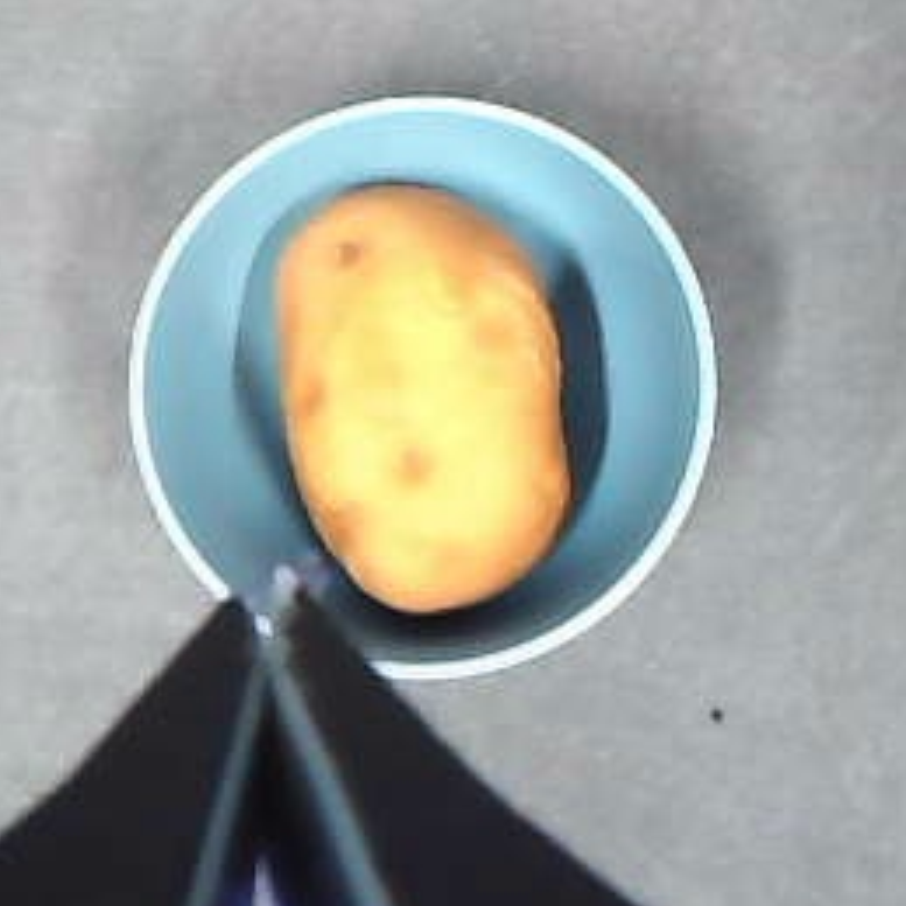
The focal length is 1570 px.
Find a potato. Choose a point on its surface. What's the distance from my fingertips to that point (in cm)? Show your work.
Where the fingertips would meet: at (278, 631), depth ≈ 13.4 cm
Potato: at (411, 306), depth ≈ 32.3 cm
Ahead = object depth − fingertip depth = 32.3 − 13.4 = 18.9 cm
Right of the fingertips ≈ 2.7 cm
Down from the fingertips ≈ -3.0 cm
Straight-line distance = √(ahead² + right² + down²) = √(18.9² + 2.7² + (-3.0)²) = 19.3 cm
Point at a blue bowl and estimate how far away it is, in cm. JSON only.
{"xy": [613, 264], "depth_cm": 34.4}
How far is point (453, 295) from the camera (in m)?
0.323
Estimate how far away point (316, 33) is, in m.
0.398
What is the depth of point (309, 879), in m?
0.101
